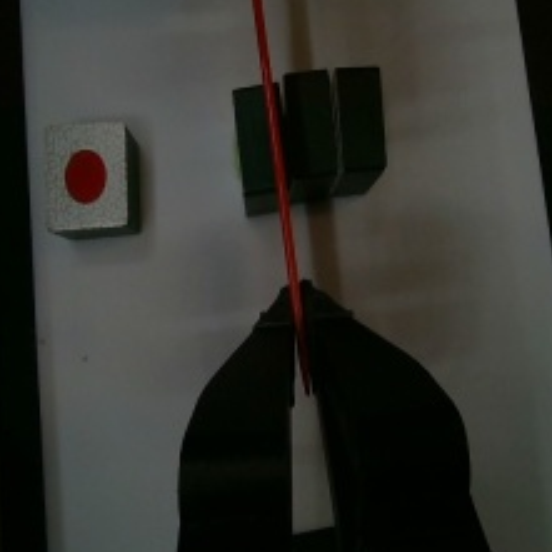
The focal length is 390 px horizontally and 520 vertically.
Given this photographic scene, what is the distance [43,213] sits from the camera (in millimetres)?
196

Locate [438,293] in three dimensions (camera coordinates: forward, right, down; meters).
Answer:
(0.197, 0.085, 0.007)

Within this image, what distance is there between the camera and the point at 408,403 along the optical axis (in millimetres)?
78

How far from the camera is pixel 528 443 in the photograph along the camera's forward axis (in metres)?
0.198

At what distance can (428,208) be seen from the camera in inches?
7.74

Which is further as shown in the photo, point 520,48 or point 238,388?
point 520,48

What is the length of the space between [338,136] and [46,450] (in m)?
0.183

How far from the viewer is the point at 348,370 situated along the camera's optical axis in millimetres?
92

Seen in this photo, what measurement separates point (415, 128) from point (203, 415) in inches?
6.54

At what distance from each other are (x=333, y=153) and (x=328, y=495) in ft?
0.422

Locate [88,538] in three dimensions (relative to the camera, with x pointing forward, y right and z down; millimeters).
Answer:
(197, -95, 100)

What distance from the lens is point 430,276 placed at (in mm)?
197

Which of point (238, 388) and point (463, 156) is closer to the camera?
point (238, 388)

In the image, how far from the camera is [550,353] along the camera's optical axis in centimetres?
19.8

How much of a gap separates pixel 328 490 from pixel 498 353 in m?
0.104

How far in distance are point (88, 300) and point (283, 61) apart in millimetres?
134

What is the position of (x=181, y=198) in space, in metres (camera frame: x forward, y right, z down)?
(0.195, -0.048, -0.029)

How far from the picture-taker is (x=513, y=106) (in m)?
0.196

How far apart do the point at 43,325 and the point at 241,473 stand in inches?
6.57

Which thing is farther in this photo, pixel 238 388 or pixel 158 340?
pixel 158 340

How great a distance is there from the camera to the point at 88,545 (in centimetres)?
19.7
